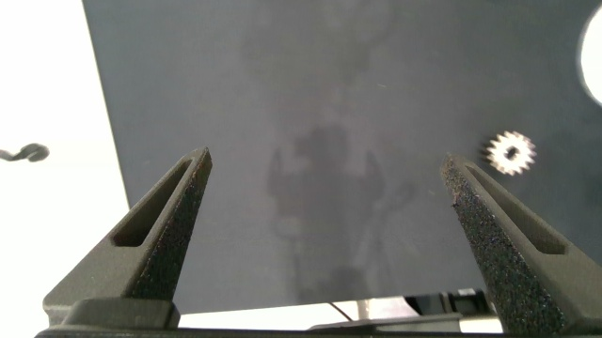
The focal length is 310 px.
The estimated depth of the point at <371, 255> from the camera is 360 mm.
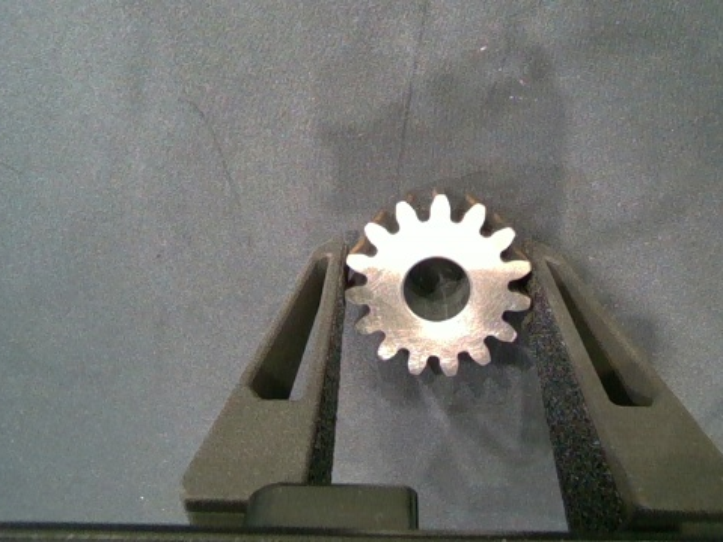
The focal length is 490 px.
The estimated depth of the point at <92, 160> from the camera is 136 mm.
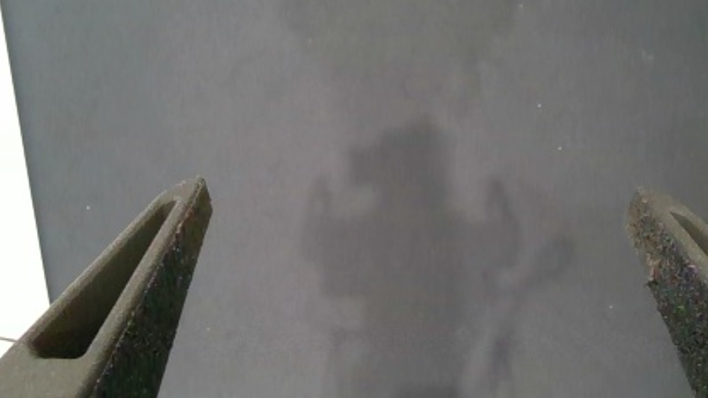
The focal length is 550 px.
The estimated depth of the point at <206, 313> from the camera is 358 mm.
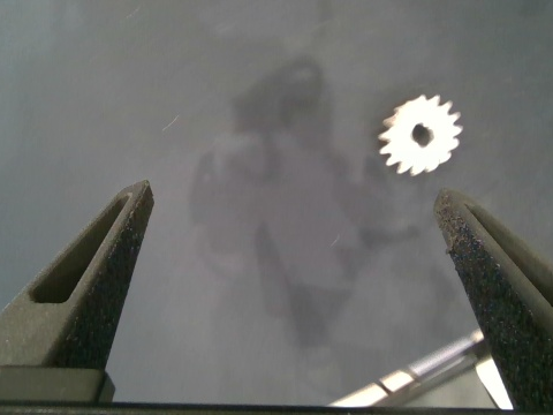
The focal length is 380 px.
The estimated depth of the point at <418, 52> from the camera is 221 mm.
